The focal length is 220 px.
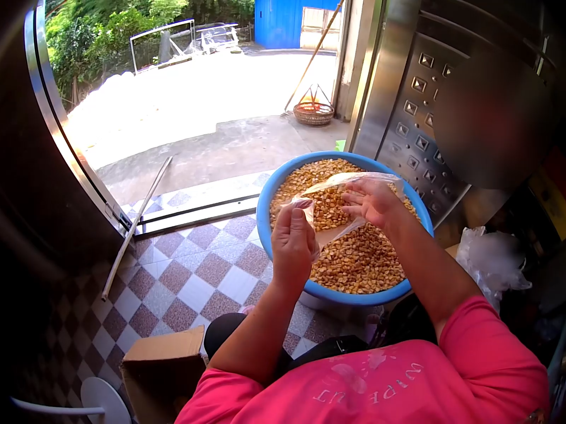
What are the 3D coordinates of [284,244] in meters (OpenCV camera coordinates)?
(0.002, 0.045, 0.299)

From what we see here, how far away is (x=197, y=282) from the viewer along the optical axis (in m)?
0.875

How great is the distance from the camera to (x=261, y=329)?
0.289m

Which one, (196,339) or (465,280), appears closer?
(465,280)

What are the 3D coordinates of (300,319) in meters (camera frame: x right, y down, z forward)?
(0.071, 0.442, 0.815)

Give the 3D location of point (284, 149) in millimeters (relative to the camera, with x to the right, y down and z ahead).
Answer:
(12, -534, 1817)

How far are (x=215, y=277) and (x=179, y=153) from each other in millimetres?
1384

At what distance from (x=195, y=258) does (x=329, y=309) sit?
65.0 cm

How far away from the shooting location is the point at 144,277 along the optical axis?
87.0 centimetres

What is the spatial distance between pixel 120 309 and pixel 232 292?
58.7cm

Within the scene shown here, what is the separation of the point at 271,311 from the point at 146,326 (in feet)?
2.640

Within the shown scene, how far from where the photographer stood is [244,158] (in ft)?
5.861

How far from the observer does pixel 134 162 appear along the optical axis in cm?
174.7

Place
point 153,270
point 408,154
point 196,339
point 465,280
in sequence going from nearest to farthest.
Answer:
point 465,280, point 196,339, point 408,154, point 153,270

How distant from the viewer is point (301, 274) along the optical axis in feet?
0.990

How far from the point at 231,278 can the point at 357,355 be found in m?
0.728

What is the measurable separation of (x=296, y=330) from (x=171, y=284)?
590mm

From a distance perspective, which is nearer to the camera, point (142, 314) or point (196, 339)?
point (196, 339)

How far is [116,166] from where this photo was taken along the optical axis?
1.762m

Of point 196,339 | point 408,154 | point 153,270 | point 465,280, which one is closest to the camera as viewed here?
point 465,280

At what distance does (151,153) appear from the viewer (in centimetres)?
186.5

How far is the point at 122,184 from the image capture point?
1.583 m
